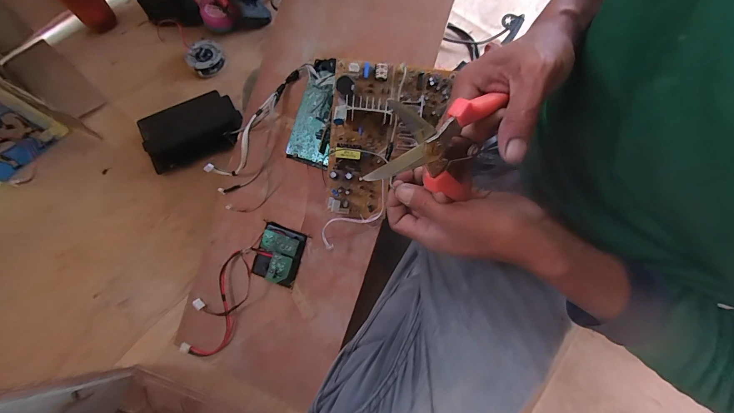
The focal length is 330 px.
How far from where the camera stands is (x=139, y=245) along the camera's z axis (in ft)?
1.84

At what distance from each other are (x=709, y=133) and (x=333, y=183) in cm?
33.9

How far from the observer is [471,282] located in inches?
14.53

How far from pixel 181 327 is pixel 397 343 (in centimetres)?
35.3

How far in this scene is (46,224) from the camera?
1.878ft

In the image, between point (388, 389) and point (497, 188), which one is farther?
point (497, 188)

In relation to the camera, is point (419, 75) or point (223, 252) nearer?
point (419, 75)

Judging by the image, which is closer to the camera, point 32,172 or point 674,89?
point 674,89

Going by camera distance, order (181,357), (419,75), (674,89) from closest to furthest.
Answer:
(674,89) < (419,75) < (181,357)

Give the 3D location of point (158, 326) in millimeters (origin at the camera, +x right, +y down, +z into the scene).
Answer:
(-328, 188, 521)

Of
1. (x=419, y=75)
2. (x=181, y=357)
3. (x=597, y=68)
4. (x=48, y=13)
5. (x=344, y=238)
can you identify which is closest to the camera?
(x=597, y=68)

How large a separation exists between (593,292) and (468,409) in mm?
151

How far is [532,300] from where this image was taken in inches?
14.35

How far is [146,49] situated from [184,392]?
636mm

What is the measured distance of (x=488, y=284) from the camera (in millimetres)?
367

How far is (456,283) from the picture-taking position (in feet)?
1.21

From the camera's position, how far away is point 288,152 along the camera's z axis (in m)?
0.47

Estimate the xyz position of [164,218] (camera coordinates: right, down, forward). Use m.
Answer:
(-0.351, 0.021, 0.574)

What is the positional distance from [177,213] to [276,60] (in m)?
0.31

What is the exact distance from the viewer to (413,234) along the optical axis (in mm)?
320

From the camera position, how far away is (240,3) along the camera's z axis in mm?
654

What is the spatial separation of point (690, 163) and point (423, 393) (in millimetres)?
267

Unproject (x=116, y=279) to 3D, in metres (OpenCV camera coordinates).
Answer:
(-0.408, 0.119, 0.540)
